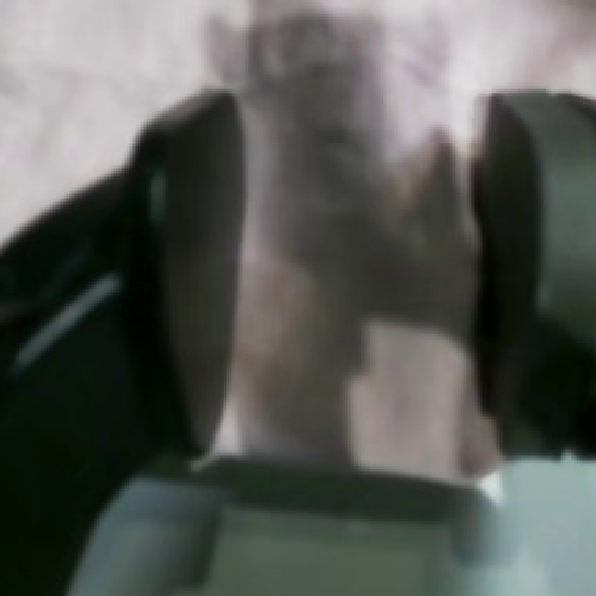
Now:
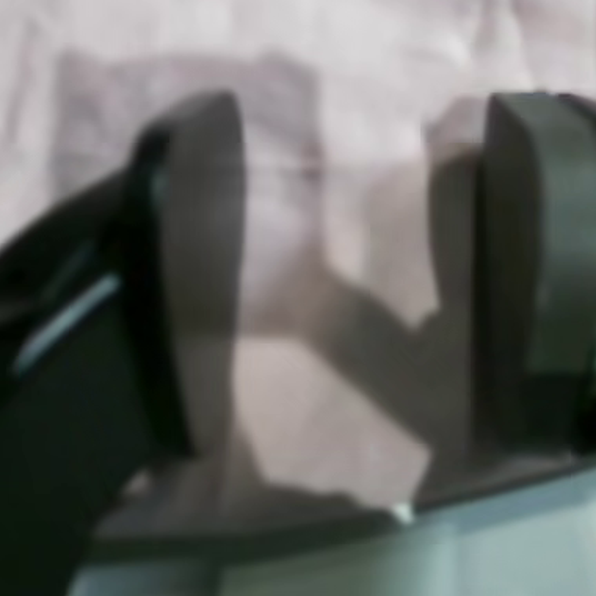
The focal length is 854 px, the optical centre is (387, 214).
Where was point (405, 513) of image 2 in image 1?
out of view
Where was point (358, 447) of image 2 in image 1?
out of view
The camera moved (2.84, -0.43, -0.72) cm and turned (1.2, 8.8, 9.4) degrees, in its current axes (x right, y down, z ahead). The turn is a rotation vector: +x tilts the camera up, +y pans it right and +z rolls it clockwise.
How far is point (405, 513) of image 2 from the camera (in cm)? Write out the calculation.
Match in image 1: out of view, so can't triangulate
Depth: about 11.7 cm
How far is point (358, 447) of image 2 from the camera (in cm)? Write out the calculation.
Match in image 1: out of view, so can't triangulate
Depth: about 11.9 cm
